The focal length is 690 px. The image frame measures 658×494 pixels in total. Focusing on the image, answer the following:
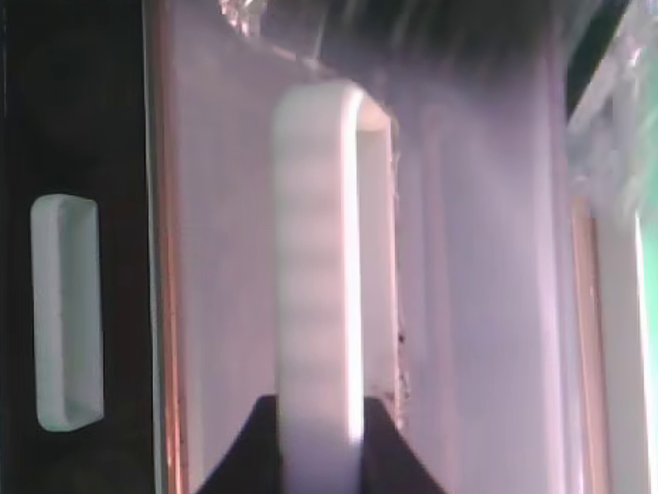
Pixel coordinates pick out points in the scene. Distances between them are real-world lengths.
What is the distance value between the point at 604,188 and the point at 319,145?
19.1 cm

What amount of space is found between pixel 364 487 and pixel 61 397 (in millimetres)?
214

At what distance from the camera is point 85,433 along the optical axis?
30.0cm

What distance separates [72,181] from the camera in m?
0.311

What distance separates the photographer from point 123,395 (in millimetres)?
296

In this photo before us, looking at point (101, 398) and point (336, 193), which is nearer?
point (336, 193)

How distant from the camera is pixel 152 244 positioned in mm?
296

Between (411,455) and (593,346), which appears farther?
(593,346)

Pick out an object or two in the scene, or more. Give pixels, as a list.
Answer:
- translucent drawer [474,279]

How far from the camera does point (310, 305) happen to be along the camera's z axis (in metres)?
0.096

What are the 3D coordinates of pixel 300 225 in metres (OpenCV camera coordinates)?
(-0.004, -0.003, 0.097)

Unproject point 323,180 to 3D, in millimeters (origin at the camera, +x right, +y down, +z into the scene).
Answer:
(-1, -9, 96)

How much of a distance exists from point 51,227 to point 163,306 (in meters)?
0.055

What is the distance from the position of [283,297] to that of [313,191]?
0.61 inches

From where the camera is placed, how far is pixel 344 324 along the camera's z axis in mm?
95

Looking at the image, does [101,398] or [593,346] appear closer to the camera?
[593,346]

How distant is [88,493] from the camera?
299 millimetres

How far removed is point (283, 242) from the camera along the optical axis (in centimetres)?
9.7
